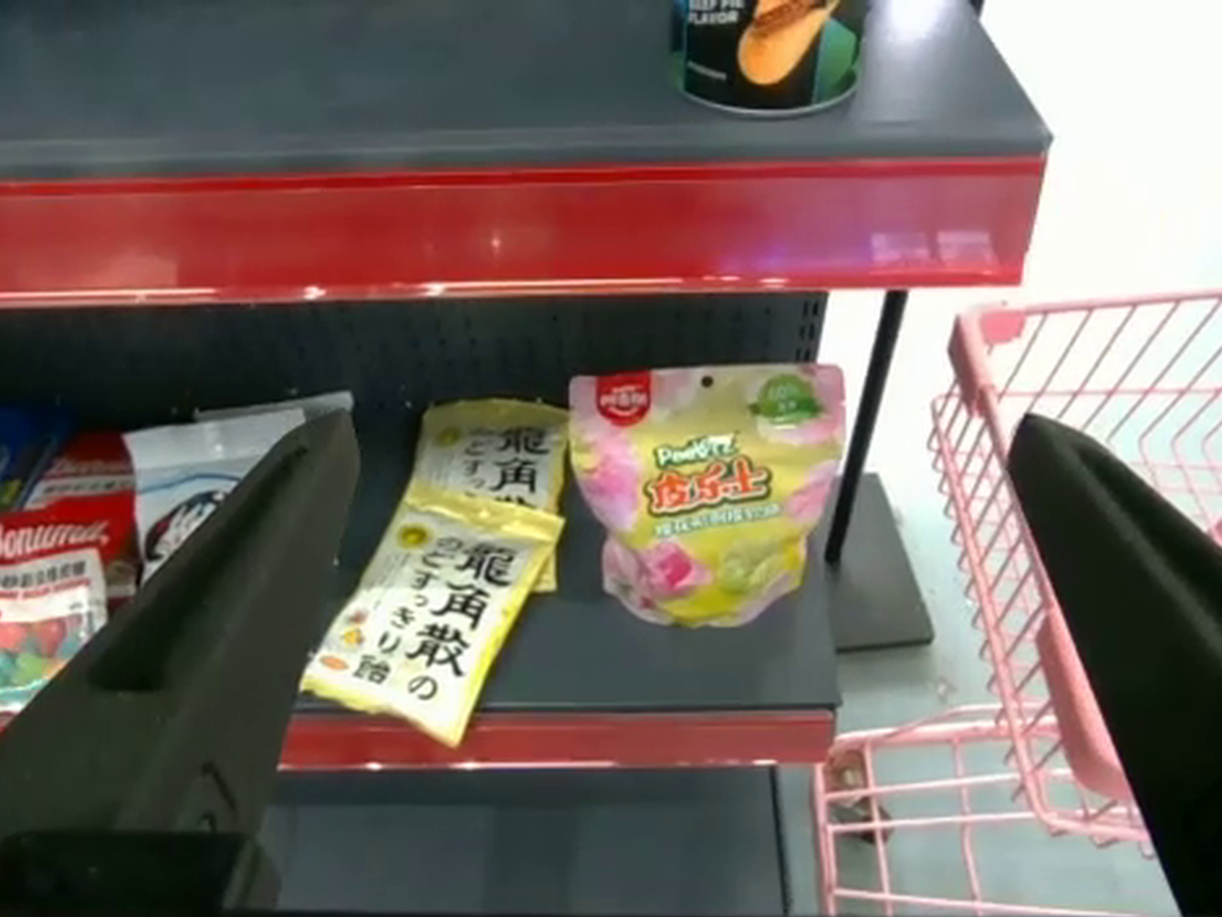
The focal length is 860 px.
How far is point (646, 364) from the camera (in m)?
0.740
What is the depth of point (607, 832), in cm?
96.3
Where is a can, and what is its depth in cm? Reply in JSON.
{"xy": [763, 50], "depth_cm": 26.5}
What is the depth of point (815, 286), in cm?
28.9
